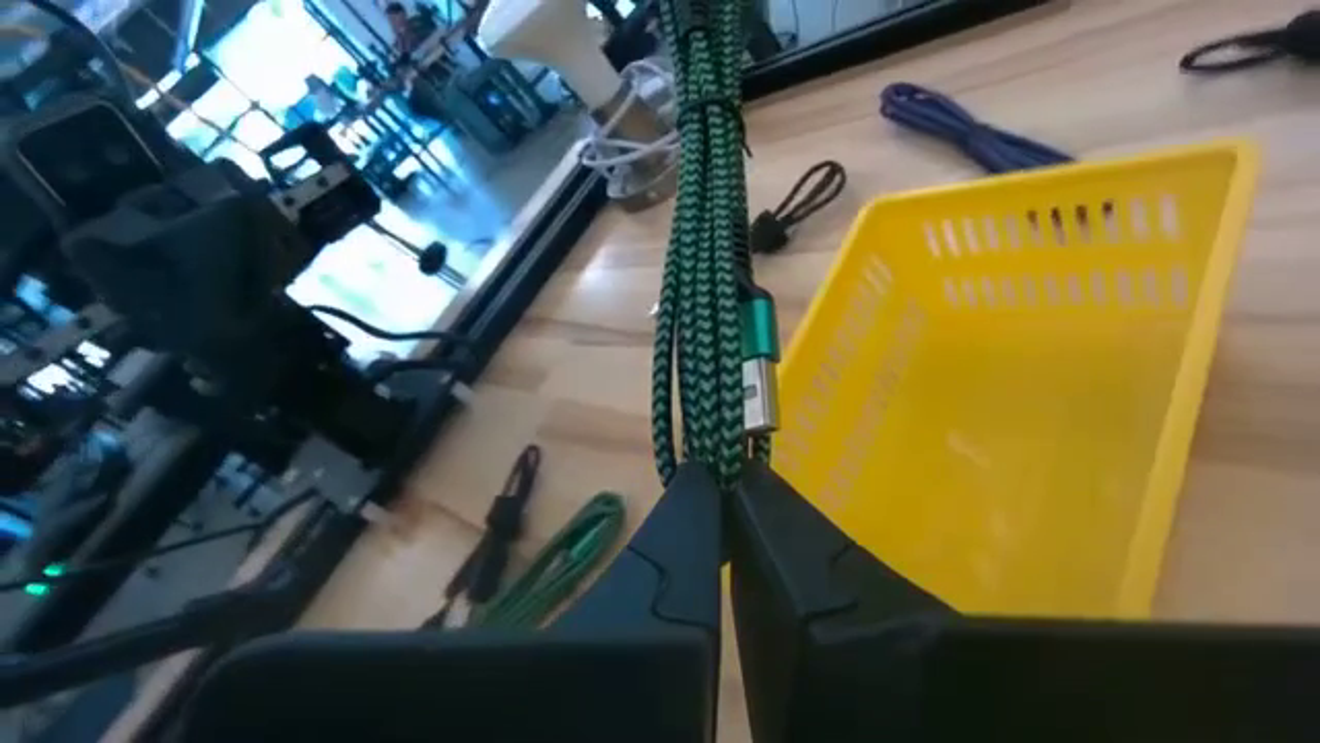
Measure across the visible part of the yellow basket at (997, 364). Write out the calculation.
Real size ≈ 11.2 cm
Edges: (813, 304), (1199, 400)
Size in pixels = √((1199 − 813)² + (400 − 304)²) = 398 px
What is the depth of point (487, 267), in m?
0.651
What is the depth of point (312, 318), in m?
0.456
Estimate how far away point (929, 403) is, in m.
0.241
